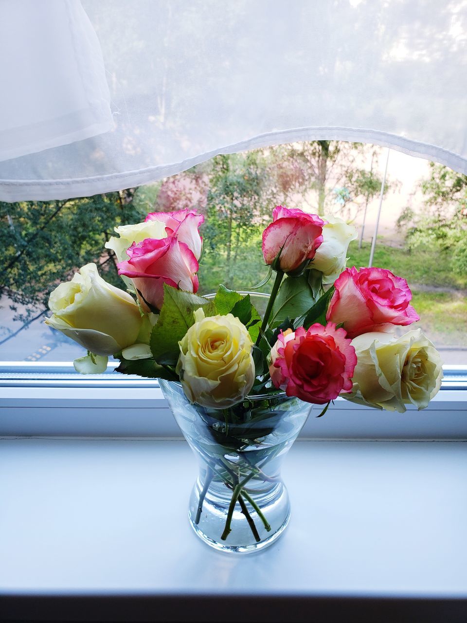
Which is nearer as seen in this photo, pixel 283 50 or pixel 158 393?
pixel 283 50

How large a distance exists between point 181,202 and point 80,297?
37 cm

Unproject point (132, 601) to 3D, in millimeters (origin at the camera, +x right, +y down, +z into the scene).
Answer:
(-123, 352, 597)

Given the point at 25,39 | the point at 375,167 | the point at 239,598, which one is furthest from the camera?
the point at 375,167

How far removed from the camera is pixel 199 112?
51cm

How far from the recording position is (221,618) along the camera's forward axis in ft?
1.97

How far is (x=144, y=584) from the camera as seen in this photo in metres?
0.60

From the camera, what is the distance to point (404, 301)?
45 centimetres

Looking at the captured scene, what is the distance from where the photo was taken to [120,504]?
72cm

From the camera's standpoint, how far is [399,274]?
810mm

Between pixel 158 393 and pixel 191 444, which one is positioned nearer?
pixel 191 444

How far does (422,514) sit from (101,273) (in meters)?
0.62

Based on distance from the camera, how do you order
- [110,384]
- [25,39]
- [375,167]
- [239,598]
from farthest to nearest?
[110,384], [375,167], [239,598], [25,39]

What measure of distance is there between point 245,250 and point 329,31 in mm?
372

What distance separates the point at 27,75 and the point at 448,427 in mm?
795

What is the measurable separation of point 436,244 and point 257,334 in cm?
43

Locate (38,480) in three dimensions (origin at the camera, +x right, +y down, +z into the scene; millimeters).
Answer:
(-305, 264, 768)

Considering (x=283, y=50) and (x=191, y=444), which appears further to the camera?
(x=191, y=444)

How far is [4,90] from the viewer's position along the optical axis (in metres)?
0.48

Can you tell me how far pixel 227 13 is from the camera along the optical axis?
18.7 inches

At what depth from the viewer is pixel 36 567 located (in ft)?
2.06

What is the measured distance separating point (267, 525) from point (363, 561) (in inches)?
5.3

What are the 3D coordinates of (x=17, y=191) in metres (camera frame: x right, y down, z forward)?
(-0.24, -0.13, 0.55)
